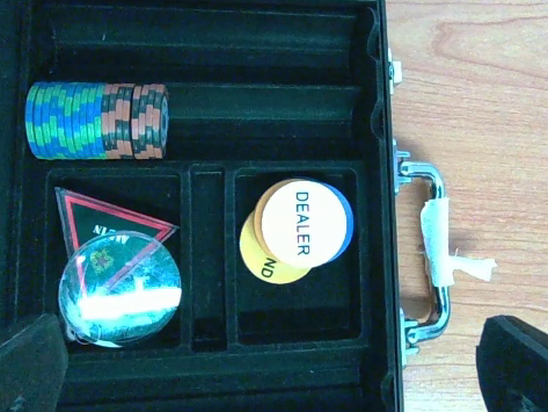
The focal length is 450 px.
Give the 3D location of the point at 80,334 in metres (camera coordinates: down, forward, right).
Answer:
(0.067, 0.236, -0.100)

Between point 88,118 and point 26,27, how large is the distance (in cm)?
6.0

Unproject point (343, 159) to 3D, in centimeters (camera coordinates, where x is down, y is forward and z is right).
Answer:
(-2.7, 25.9, 4.0)

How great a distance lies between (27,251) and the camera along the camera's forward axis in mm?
222

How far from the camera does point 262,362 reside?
256 mm

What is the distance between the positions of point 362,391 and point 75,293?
0.168m

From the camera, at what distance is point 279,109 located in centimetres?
26.1

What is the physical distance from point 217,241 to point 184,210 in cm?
2.5

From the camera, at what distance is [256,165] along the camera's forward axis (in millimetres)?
248

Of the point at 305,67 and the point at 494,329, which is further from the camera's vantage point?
the point at 305,67

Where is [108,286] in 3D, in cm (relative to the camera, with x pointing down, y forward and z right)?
(4.2, 24.0, -8.8)

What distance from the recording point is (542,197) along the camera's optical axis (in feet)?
0.981

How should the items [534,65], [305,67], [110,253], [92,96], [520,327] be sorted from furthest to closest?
[534,65] → [305,67] → [110,253] → [92,96] → [520,327]

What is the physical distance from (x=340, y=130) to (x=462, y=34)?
11.3 centimetres

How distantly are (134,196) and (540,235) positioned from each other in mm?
257

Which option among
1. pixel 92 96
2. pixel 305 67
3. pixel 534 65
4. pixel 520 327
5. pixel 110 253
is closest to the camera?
pixel 520 327

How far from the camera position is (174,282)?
245mm

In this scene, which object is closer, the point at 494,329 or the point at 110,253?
the point at 494,329

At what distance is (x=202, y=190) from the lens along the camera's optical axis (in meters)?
0.252

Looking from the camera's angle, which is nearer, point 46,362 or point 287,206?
point 46,362

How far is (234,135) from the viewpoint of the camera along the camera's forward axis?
0.855ft

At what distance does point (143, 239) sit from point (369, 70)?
6.17 inches

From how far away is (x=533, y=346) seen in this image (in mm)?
78
